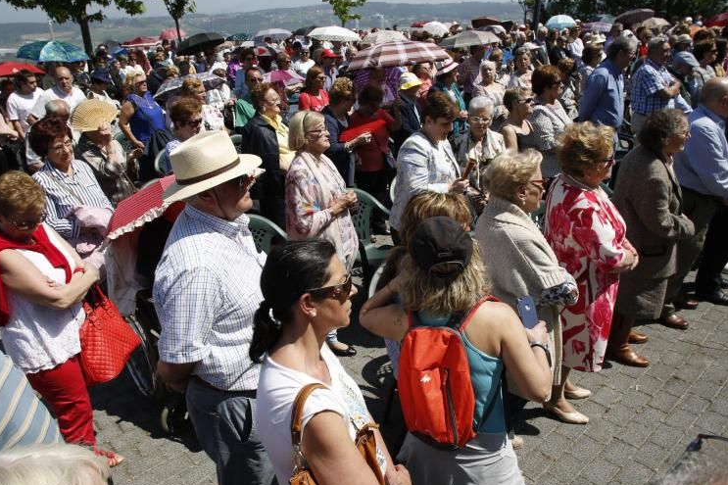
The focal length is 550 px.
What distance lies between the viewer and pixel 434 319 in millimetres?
2106

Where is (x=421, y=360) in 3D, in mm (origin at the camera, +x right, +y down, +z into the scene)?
(216, 441, 2056)

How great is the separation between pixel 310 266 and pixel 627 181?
3228 millimetres

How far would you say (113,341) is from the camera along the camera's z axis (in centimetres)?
317

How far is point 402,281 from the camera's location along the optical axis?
7.17 ft

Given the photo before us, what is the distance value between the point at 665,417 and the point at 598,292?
3.39 ft

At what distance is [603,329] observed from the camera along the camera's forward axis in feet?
11.9

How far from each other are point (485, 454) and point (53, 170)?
10.7 ft

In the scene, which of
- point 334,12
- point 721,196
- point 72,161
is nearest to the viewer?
point 72,161

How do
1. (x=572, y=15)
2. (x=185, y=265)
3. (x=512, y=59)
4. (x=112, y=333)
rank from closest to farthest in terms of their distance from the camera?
(x=185, y=265) → (x=112, y=333) → (x=512, y=59) → (x=572, y=15)

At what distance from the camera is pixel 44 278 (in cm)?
275

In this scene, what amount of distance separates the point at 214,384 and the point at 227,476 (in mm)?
400

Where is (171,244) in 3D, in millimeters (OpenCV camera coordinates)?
(-809, 9, 2299)

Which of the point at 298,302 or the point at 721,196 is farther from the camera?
the point at 721,196

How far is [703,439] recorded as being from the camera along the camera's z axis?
1.06 m

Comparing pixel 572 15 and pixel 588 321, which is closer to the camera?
pixel 588 321

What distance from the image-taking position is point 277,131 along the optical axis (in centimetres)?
547

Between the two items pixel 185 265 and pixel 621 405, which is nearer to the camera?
pixel 185 265

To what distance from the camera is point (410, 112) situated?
23.6 feet

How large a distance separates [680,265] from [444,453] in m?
3.61

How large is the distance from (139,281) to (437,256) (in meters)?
2.05

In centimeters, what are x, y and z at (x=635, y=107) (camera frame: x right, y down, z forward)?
(363, -181, 738)

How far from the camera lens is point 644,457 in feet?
11.1
